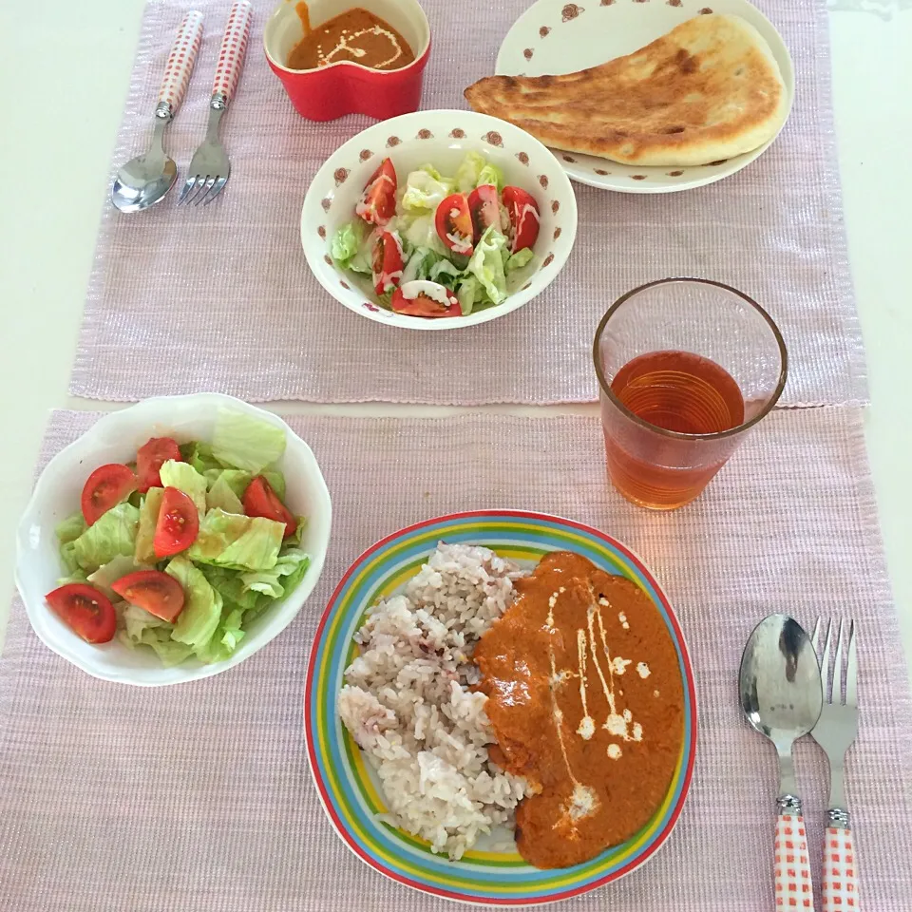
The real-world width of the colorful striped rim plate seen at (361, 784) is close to 206 mm.
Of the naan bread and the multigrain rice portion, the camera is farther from the naan bread.
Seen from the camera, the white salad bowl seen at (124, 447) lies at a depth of 712 mm.
